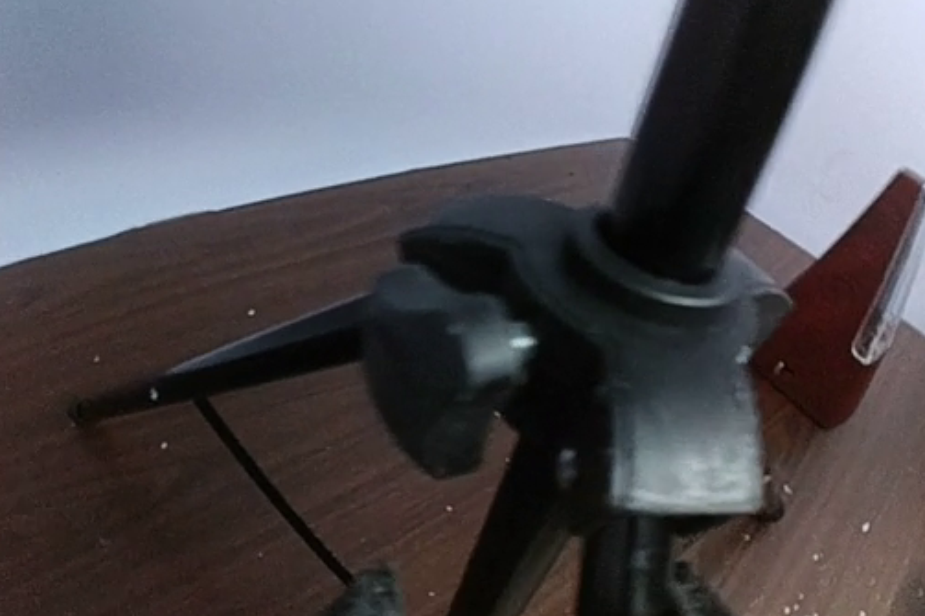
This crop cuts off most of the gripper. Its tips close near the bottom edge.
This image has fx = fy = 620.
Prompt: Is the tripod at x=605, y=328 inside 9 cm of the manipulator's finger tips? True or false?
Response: true

